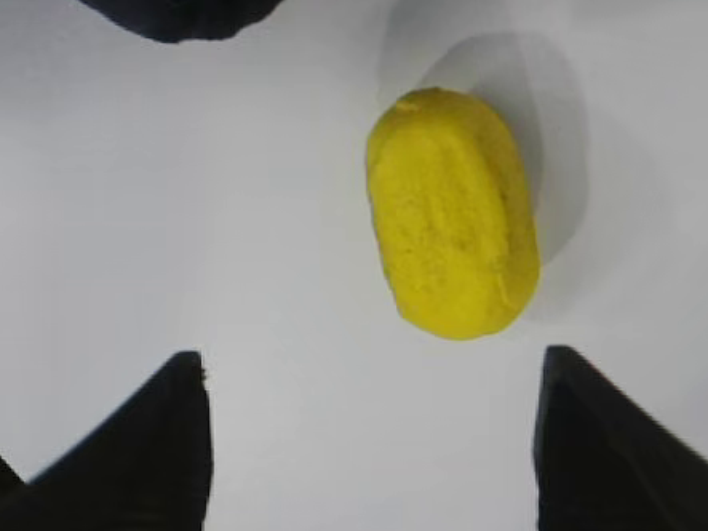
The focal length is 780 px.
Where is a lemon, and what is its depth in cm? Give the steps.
Location: (451, 213)
Opposite edges: (427, 88), (478, 337)
Apparent span = sqrt((478 - 427)**2 + (337 - 88)**2) = 254 px
Actual span ~ 6.6 cm
Distance from the camera = focal length * actual span / apparent span = 780 * 6.6 / 254 = 20.3 cm
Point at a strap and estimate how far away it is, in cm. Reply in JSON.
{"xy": [179, 8], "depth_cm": 18.3}
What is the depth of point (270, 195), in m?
0.250
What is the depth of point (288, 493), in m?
0.266
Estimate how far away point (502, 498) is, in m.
0.251
